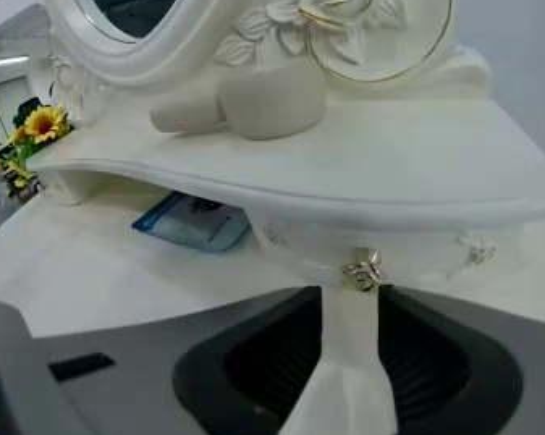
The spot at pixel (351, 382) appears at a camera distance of 124 millimeters.
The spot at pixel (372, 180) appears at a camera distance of 98 millimeters.
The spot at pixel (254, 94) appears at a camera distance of 137 millimeters.
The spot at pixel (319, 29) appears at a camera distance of 150 millimeters.
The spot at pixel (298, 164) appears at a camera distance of 123 millimeters.
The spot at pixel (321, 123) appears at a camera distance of 155 millimeters.
